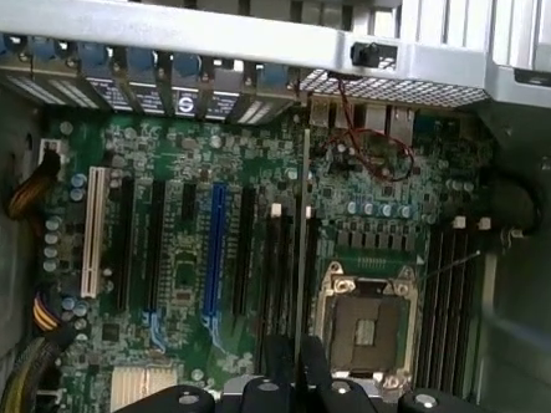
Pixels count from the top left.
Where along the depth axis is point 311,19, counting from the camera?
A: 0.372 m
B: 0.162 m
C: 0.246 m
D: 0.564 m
A
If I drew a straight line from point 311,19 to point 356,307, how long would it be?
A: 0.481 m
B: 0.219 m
B
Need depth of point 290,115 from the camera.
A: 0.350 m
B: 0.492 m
A
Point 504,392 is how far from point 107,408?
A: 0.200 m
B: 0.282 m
B
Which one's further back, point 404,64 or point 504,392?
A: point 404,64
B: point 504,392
B
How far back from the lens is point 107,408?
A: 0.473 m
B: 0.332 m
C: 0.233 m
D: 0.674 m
B
